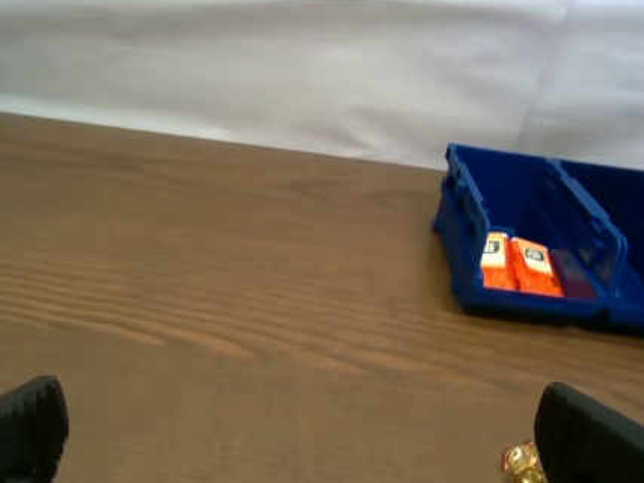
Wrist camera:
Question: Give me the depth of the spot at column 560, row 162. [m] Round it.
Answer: 0.47 meters

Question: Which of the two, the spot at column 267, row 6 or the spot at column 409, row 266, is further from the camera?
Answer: The spot at column 267, row 6

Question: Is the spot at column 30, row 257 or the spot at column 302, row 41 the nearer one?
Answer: The spot at column 30, row 257

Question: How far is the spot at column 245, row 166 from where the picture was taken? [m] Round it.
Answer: 0.56 meters

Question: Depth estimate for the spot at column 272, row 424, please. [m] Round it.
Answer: 0.29 meters

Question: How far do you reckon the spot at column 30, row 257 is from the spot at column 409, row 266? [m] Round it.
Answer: 0.32 meters

